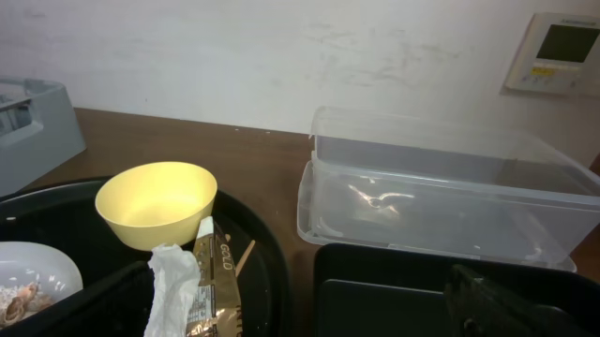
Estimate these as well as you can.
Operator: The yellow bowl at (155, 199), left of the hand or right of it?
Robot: Left
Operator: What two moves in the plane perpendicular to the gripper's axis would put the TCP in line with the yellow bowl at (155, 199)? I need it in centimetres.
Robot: Left 17.5 cm and down 11.9 cm
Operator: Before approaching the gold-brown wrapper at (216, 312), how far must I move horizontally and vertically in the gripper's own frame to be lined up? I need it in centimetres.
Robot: Left 6.0 cm and down 11.7 cm
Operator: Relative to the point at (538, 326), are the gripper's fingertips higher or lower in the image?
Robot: Higher
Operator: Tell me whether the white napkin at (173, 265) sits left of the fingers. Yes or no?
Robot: Yes
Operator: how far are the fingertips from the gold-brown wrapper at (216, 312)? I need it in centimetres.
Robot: Approx. 15.6 cm
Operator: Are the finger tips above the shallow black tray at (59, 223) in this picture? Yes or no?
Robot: No
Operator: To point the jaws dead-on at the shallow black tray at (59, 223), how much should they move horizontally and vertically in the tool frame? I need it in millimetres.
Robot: Left 269 mm and down 127 mm
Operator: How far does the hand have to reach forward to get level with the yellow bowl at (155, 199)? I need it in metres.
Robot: Approx. 0.247 m
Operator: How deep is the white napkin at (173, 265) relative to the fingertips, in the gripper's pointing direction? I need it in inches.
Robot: Approx. 3.9 in
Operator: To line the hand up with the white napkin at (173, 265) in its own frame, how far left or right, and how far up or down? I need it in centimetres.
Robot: Left 9.0 cm and down 8.5 cm
